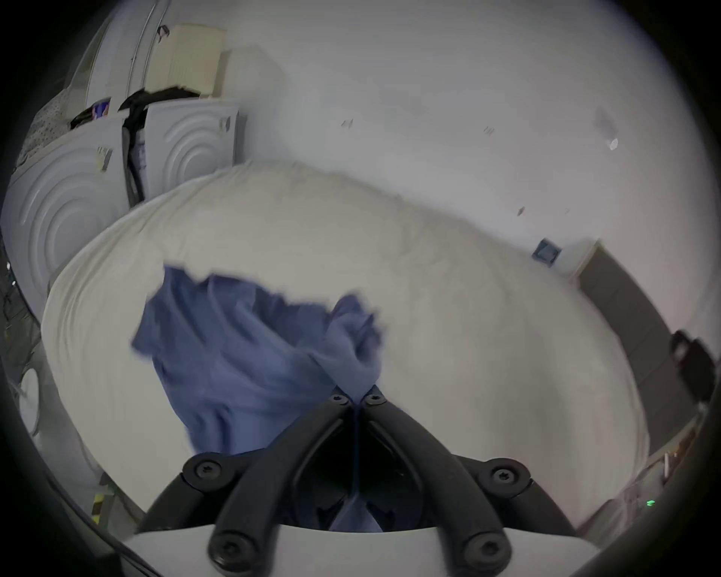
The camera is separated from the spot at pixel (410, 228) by 0.633 metres.
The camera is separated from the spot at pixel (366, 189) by 0.859 metres.
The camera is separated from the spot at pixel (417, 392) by 0.248 metres.
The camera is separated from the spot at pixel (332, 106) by 0.786 metres.
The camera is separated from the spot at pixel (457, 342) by 0.325 metres.
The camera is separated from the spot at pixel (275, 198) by 0.555 metres.
